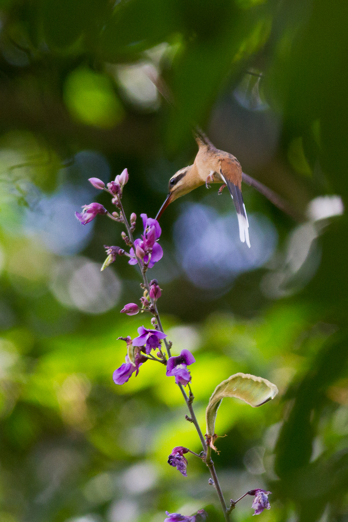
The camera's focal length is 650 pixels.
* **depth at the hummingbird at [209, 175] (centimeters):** 37.8
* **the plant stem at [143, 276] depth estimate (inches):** 13.0
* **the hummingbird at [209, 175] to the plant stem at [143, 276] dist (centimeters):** 8.2
